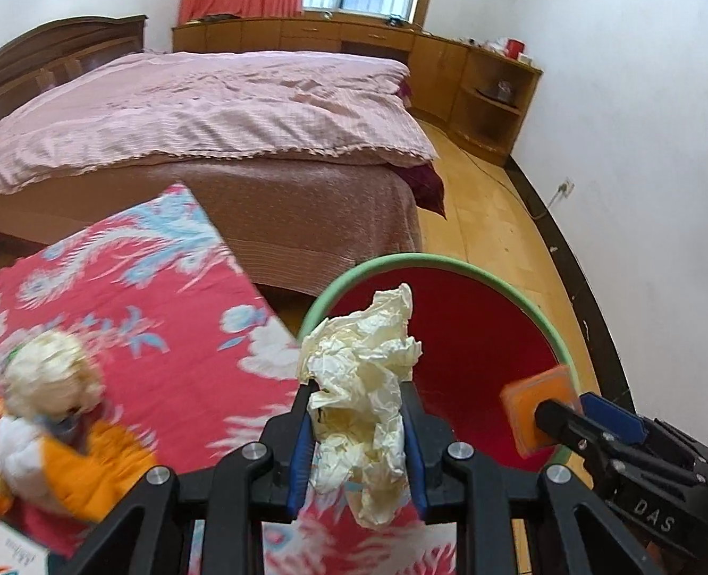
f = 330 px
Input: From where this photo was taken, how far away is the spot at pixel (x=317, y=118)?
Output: 61.5 centimetres
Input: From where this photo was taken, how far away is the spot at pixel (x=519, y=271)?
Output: 124.0 centimetres
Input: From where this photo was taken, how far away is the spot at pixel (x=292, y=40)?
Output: 221.1 centimetres
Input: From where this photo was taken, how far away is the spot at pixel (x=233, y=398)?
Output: 17.6 centimetres
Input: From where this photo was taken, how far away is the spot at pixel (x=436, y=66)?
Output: 214.2 centimetres
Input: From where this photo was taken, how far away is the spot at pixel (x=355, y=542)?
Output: 12.7 centimetres
